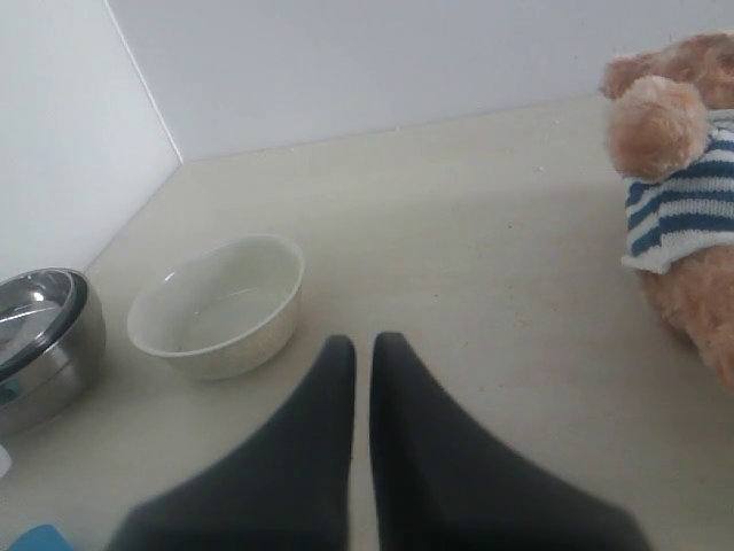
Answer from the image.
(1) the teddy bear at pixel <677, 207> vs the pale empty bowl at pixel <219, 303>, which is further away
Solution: My answer is the pale empty bowl.
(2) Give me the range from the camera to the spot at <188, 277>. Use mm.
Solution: Maybe 446 millimeters.
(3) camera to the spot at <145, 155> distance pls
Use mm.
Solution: 696 millimeters, roughly.
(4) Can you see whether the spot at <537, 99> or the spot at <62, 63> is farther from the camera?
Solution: The farther one is the spot at <537, 99>.
